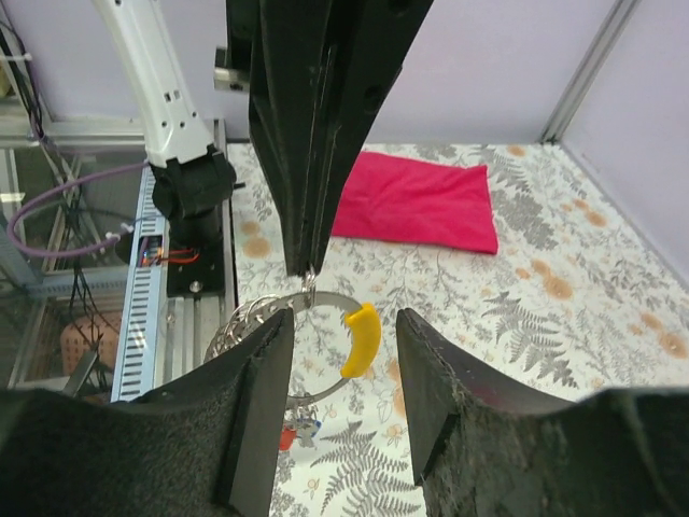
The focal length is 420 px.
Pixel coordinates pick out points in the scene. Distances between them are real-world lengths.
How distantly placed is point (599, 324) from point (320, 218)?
57.4 centimetres

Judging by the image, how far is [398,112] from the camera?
2.781 ft

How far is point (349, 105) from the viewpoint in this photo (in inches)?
5.84

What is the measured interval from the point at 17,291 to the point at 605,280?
0.95 meters

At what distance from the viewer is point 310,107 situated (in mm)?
147

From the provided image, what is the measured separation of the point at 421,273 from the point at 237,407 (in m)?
0.55

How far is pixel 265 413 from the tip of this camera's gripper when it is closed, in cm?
6.0

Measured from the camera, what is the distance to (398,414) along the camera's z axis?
467 millimetres

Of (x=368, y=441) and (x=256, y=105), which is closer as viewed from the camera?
(x=256, y=105)

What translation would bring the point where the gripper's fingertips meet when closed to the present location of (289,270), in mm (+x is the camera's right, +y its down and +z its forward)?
(-25, -15, 35)

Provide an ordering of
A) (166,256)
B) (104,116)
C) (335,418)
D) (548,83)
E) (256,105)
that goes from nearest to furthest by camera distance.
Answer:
1. (256,105)
2. (335,418)
3. (166,256)
4. (104,116)
5. (548,83)

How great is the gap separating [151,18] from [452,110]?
63.3 centimetres

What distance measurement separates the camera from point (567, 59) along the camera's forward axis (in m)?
0.84

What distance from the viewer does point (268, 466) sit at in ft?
0.33

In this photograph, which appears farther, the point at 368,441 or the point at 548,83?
the point at 548,83

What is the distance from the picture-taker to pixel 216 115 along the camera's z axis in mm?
777

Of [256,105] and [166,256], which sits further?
[166,256]

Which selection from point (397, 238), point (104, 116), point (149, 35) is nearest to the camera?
point (149, 35)

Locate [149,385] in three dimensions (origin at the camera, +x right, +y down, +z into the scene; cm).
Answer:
(-21.3, 13.0, 44.7)

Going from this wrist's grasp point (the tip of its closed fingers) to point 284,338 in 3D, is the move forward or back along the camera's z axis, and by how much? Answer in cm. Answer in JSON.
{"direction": "back", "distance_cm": 2.6}

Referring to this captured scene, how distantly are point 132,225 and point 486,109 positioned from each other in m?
0.72

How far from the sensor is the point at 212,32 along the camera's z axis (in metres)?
0.67

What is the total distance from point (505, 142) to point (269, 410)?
1.00m

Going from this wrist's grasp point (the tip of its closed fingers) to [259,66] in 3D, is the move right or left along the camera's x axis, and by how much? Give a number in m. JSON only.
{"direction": "left", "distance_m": 0.033}

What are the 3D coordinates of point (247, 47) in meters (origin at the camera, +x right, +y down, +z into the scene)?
(-0.043, -0.092, 0.179)

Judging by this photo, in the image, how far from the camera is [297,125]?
150 mm

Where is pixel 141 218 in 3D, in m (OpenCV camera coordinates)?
(-0.295, -0.064, 0.598)
